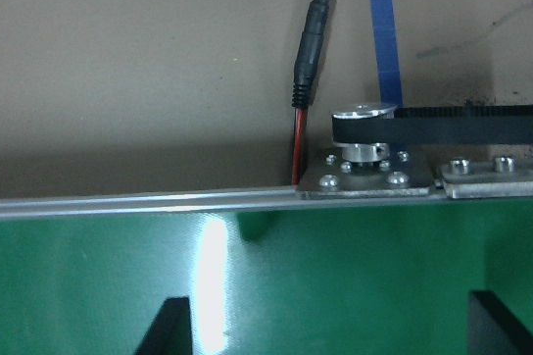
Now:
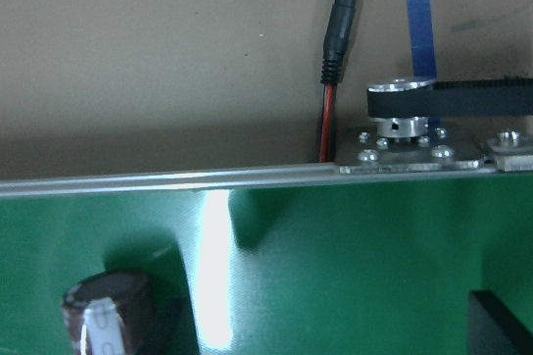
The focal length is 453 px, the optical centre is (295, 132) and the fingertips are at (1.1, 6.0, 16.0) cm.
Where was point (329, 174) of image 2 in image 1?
[292, 198]
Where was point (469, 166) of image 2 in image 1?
[420, 192]
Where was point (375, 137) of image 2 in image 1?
[340, 161]
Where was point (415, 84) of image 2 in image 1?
[376, 112]
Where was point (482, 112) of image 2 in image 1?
[440, 138]
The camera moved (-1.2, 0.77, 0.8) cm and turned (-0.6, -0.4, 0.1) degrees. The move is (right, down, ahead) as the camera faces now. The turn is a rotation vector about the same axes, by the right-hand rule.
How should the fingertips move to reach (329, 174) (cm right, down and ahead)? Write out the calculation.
Same point in image 1: (292, 198)
Lens distortion: small
Corrected for the turn = (292, 198) rotated by (0.6, 0.4, -0.1) degrees = (295, 193)
Parallax in x = 295 - 329 = -34 px
Pixels from centre = 295 - 295 = 0 px
Depth = (focal length * move right - pixels from centre * move ahead) / parallax = (453 * (-1.2) - 0 * 0.8) / (-34) = (-543.6 - 0) / (-34) = -543.6 / (-34) = 16.0 cm
Right of the camera = (x - centre x) * depth / focal length = (329 - 295) * 16.0 / 453 = 1.2 cm
Down from the camera = (y - centre y) * depth / focal length = (174 - 132) * 16.0 / 453 = 1.5 cm
Offset = (right, down, depth) - fingertips = (1.2, 1.5, 16.0) - (1.1, 6.0, 16.0) = (0.1, -4.5, 0.0) cm
Between the fingers? no
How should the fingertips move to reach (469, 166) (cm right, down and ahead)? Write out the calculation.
Same point in image 1: (420, 192)
Lens distortion: small
Corrected for the turn = (420, 192) rotated by (0.6, 0.4, -0.1) degrees = (423, 187)
Parallax in x = 423 - 469 = -46 px
Pixels from centre = 423 - 295 = 128 px
Depth = (focal length * move right - pixels from centre * move ahead) / parallax = (453 * (-1.2) - 128 * 0.8) / (-46) = (-543.6 - 102.4) / (-46) = -646 / (-46) = 14.0 cm
Right of the camera = (x - centre x) * depth / focal length = (469 - 295) * 14.0 / 453 = 5.4 cm
Down from the camera = (y - centre y) * depth / focal length = (166 - 132) * 14.0 / 453 = 1.1 cm
Offset = (right, down, depth) - fingertips = (5.4, 1.1, 14.0) - (1.1, 6.0, 16.0) = (4.3, -4.9, -2.0) cm
Between the fingers? no
